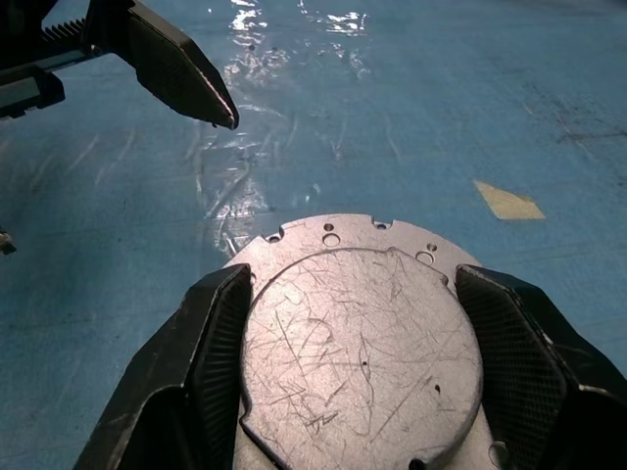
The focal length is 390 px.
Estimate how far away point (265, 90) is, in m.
0.25
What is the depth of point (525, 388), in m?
0.07
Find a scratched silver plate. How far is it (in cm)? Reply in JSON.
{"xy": [362, 364], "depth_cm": 8.1}
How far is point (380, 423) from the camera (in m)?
0.07
